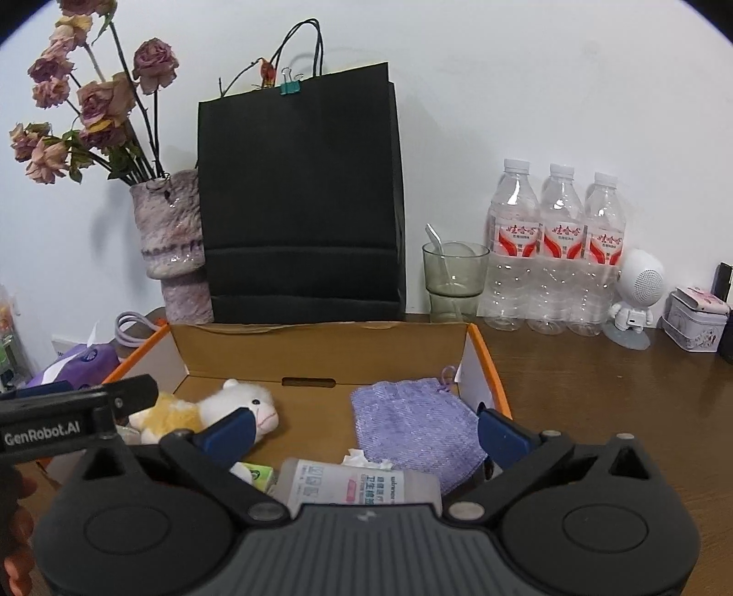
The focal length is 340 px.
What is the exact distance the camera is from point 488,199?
0.41m

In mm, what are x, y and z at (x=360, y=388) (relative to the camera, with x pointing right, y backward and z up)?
(-7, -315, -54)

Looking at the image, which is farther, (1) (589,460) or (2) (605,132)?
(2) (605,132)

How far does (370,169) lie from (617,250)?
0.33 meters

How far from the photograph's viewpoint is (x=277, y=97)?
1.029 ft

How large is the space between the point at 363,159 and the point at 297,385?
0.24 meters

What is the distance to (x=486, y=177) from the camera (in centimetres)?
39.7

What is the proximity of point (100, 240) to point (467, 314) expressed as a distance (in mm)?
782

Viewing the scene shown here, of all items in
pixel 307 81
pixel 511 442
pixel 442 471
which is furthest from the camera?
pixel 307 81

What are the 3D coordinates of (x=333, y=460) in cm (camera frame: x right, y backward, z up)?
(-2.9, -26.1, -10.6)

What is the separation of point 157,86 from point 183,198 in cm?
16.7

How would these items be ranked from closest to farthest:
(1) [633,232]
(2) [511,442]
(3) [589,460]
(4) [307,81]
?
(3) [589,460] → (2) [511,442] → (4) [307,81] → (1) [633,232]

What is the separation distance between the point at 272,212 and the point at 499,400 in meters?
0.31

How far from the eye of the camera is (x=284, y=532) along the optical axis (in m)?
0.05

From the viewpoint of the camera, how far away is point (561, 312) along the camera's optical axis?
41.8 centimetres

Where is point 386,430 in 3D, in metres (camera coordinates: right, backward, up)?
(0.015, -0.273, -0.082)

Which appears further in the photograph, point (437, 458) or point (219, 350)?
point (219, 350)

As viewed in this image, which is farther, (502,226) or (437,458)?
(502,226)

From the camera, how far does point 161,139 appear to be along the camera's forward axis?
1.465 feet

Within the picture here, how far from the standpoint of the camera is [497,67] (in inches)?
12.51

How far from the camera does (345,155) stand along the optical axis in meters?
0.32

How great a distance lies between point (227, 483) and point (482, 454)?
0.17 meters

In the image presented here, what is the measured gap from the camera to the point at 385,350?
32.1 centimetres
